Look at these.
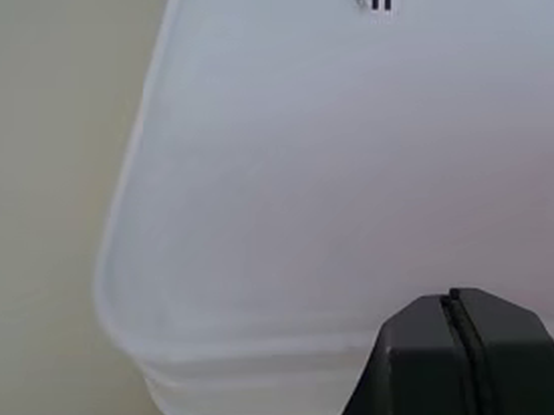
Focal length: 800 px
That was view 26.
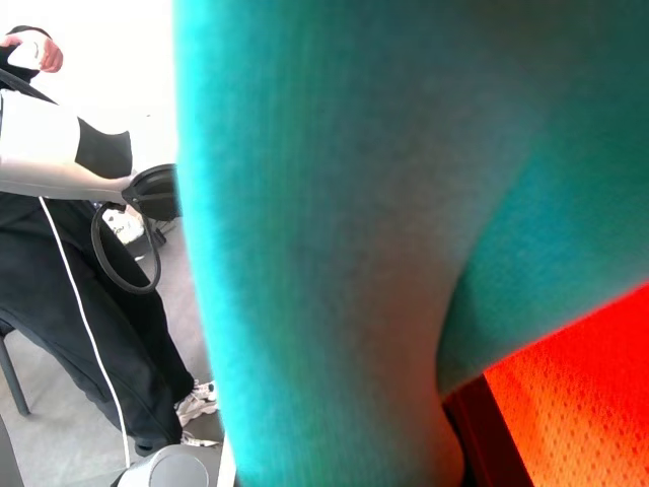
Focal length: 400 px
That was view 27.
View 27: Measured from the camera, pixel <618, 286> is 6.9 cm away.
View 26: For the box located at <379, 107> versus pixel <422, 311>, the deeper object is the box located at <379, 107>.
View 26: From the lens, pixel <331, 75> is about 12.3 cm away.
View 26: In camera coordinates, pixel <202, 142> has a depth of 11.8 cm.
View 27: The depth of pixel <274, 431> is 6.2 cm.
